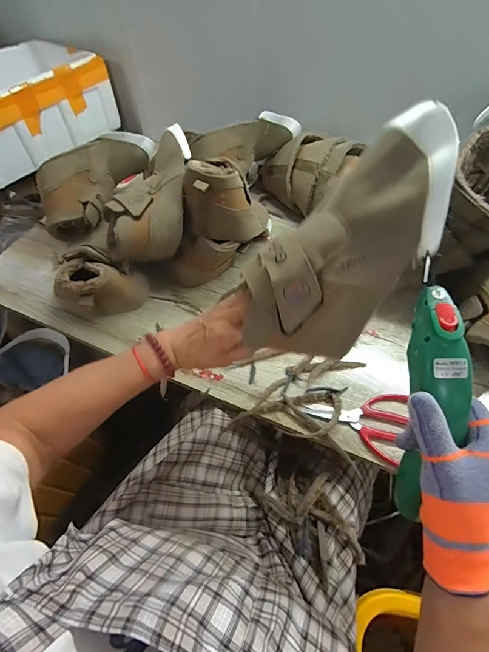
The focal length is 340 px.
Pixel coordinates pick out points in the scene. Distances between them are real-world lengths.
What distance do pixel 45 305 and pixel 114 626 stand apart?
0.582 meters

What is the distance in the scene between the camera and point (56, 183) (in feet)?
2.099

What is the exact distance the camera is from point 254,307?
0.354 m

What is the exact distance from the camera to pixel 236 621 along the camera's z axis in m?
0.224

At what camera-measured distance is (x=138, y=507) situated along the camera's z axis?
0.453 meters

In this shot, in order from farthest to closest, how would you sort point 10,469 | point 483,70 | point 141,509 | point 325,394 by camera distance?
point 483,70
point 325,394
point 141,509
point 10,469

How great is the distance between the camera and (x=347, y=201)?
330 mm

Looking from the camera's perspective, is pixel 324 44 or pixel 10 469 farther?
pixel 324 44

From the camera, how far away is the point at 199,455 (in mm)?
501

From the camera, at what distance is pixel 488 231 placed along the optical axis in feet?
1.674

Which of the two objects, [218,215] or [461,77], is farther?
[461,77]

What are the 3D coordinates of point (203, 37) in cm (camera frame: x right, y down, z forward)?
(-10.4, -73.2, 85.9)

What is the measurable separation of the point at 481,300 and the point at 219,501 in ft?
1.640

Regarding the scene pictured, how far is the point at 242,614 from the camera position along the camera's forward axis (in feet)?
0.762

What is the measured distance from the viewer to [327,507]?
47.2cm

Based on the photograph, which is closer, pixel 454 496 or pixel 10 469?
pixel 454 496

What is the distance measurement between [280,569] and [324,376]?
0.275 metres

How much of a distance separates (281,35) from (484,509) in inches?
39.42

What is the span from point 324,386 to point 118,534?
0.356 m

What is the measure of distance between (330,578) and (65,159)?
793 millimetres

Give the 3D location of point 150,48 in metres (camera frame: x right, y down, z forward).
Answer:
(-0.218, -0.645, 0.788)

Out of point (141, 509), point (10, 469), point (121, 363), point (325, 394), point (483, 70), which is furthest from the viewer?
point (483, 70)

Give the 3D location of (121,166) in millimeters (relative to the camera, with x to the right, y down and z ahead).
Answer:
(-258, -334, 711)
